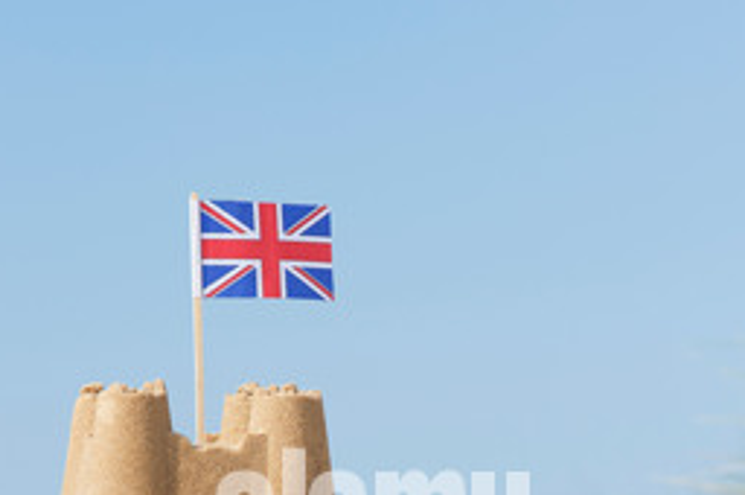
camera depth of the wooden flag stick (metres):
1.2
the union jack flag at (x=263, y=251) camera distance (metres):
1.2
